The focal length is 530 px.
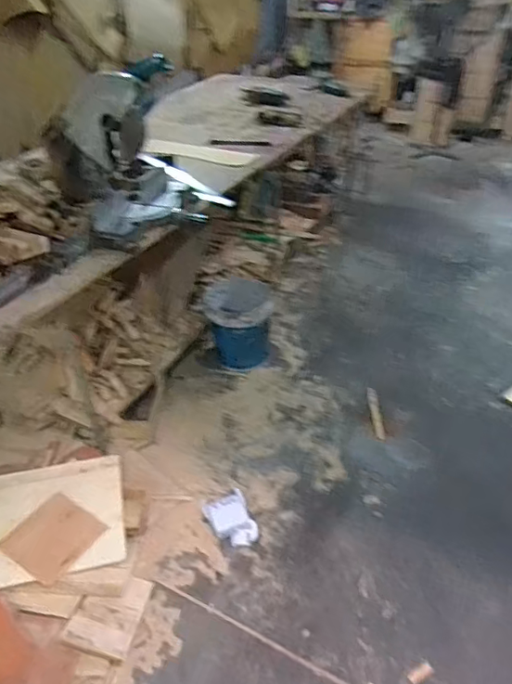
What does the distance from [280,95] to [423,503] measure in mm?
2009

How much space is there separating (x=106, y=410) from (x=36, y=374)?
260 mm

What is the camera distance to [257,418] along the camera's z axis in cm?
201.2

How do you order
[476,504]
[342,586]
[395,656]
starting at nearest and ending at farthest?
1. [395,656]
2. [342,586]
3. [476,504]

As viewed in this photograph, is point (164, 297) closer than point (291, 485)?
No

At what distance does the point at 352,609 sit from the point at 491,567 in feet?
1.412

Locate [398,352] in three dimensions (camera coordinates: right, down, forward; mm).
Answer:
(602, 43, 2250)

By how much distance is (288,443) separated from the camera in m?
1.927

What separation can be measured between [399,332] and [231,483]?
41.18 inches

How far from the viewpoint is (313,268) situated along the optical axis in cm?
269.4

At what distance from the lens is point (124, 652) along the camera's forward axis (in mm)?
1392

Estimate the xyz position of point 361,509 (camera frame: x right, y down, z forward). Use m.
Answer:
(0.340, 0.540, 1.709)

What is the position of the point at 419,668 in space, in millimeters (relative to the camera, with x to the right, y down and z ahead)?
(420, 838, 1342)

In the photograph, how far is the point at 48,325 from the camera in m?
1.715

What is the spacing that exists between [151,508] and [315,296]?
131.2 cm

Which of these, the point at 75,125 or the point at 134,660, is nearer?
the point at 134,660

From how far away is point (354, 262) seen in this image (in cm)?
274.9

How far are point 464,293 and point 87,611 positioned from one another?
2.042m

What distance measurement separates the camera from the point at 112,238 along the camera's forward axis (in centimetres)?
153.3

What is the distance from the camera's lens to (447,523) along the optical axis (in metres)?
1.625

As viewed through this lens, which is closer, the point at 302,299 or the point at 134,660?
the point at 134,660

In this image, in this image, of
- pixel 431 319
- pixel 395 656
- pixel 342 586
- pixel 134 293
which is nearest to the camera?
pixel 395 656

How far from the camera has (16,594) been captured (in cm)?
145.8
